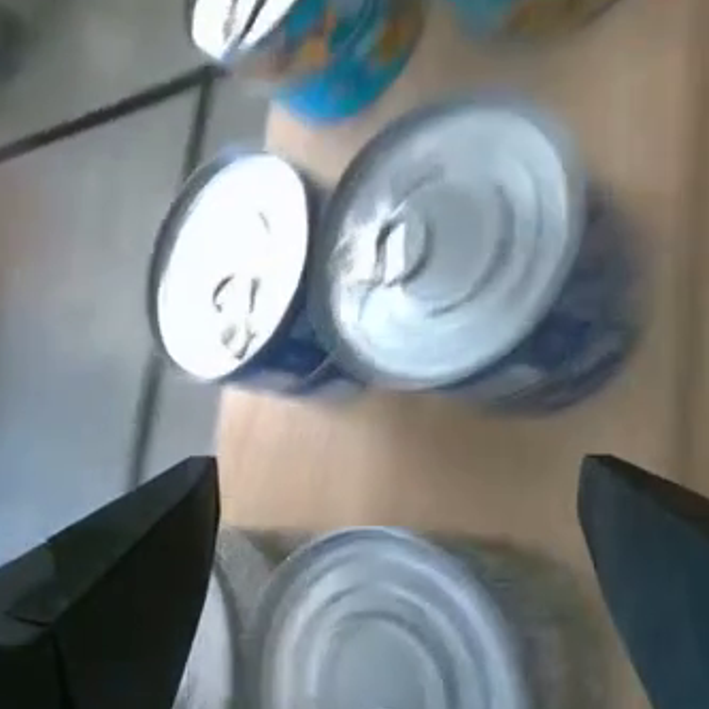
**Question:** Which one is less far from the gripper tips: the lid located at <390, 669> or the silver-lidded tin located at <235, 331>?
**Answer:** The lid

**Question:** What's the remaining forward stroke to the blue tin located at <320, 37>?
**Answer:** 18.9 cm

**Question:** Please say if the blue tin located at <320, 37> is on the left or right of the tool.
**Answer:** Left

